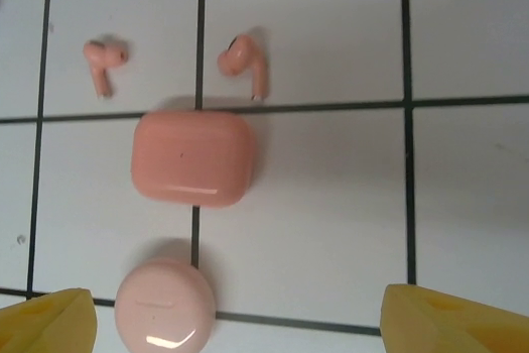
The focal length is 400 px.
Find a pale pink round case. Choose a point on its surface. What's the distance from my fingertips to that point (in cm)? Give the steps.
Where the fingertips would meet: pixel (237, 307), depth ≈ 9.3 cm
Pale pink round case: pixel (165, 311), depth ≈ 18.0 cm
Ahead = object depth - fingertip depth = 18.0 - 9.3 = 8.7 cm
Right of the fingertips ≈ -3.1 cm
Down from the fingertips ≈ 3.4 cm
Total distance = √(ahead² + right² + down²) = √(8.7² + (-3.1)² + 3.4²) = 9.8 cm
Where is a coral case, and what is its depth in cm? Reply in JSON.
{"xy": [193, 157], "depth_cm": 18.2}
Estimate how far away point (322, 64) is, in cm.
18.9
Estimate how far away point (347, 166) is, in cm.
18.2
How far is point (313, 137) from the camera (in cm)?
18.7
